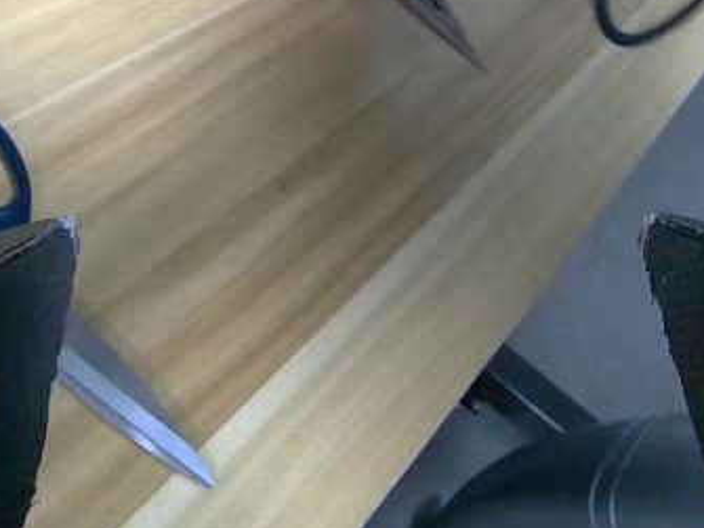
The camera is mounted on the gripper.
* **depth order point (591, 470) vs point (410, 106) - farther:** point (591, 470)
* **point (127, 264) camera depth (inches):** 11.2
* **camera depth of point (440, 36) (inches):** 16.2
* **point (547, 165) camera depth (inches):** 15.2
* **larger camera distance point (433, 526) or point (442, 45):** point (433, 526)
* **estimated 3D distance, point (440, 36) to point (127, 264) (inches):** 8.3
